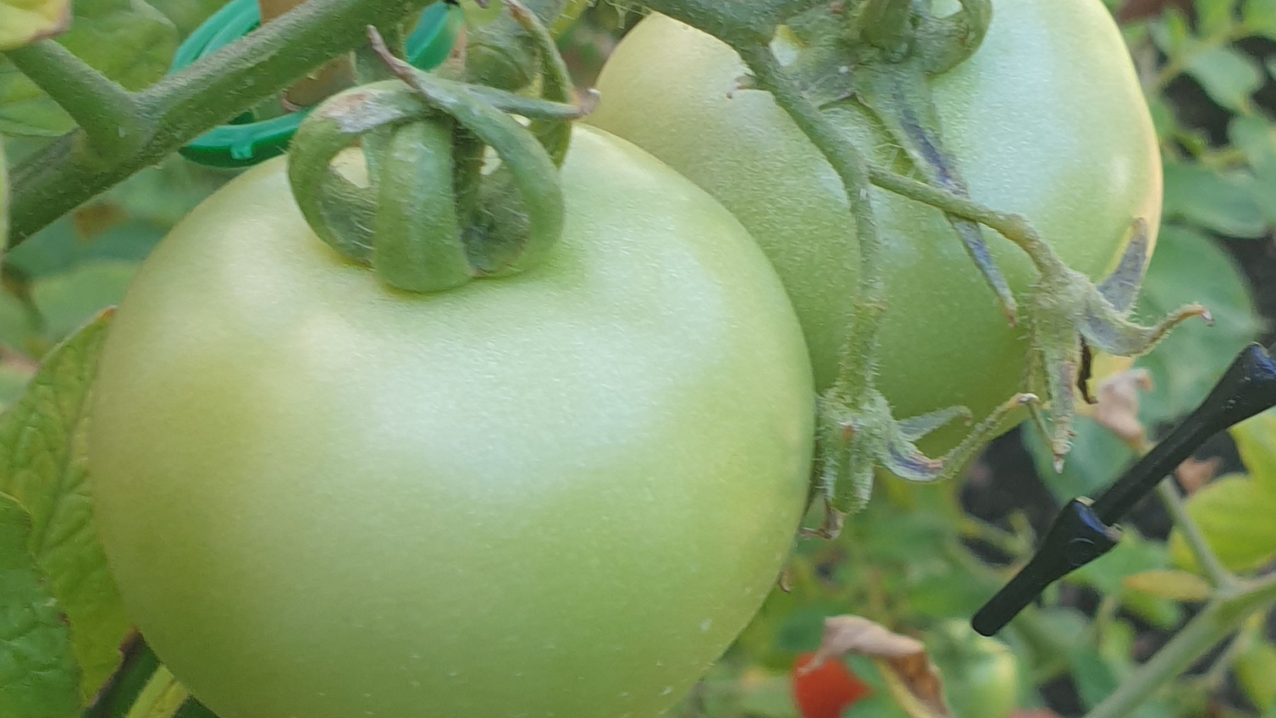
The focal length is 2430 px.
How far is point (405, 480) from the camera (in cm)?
22.1
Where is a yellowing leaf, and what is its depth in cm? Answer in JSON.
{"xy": [62, 495], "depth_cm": 27.0}
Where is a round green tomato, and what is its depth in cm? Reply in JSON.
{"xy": [450, 478], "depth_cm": 22.2}
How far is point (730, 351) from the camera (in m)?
0.23
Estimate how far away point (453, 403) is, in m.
0.22
